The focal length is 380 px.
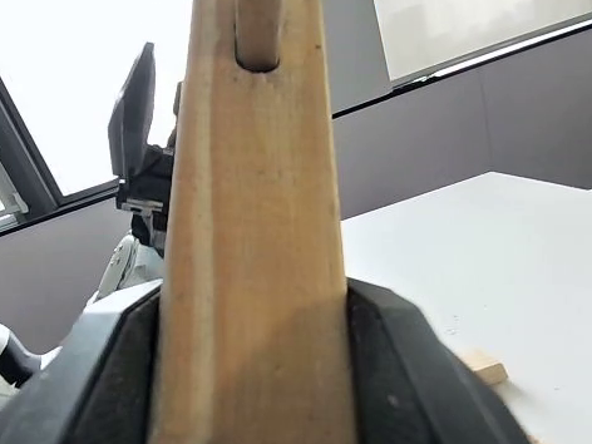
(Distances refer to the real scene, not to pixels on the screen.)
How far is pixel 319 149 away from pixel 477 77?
156.4 centimetres

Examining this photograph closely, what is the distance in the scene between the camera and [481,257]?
0.580 metres

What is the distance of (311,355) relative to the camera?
0.078 m

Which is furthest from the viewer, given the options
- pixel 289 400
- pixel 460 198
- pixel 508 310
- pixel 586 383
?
pixel 460 198

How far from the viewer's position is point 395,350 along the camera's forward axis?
65mm

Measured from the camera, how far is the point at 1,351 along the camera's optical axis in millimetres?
338

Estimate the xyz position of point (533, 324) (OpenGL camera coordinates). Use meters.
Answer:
(0.250, -0.109, -0.415)

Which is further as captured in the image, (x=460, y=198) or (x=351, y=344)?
(x=460, y=198)

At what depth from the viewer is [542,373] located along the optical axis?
0.350 meters

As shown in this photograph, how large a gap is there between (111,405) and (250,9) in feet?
0.297

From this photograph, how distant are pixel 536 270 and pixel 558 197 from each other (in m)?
0.259

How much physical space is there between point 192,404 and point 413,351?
44 millimetres

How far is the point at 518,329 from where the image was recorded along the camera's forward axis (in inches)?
16.25

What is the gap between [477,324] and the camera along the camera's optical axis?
44.1cm

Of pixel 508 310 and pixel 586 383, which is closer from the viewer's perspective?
pixel 586 383

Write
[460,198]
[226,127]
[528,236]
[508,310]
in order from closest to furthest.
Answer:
[226,127]
[508,310]
[528,236]
[460,198]

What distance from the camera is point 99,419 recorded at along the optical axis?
0.055m

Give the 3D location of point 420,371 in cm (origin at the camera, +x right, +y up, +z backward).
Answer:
(2.1, -2.5, -6.2)

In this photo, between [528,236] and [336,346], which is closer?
[336,346]

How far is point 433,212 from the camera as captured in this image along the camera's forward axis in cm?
80.8

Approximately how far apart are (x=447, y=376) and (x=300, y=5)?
0.101 metres

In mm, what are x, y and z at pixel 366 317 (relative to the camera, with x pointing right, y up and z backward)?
(14, -19, -76)

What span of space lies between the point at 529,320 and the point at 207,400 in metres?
0.448
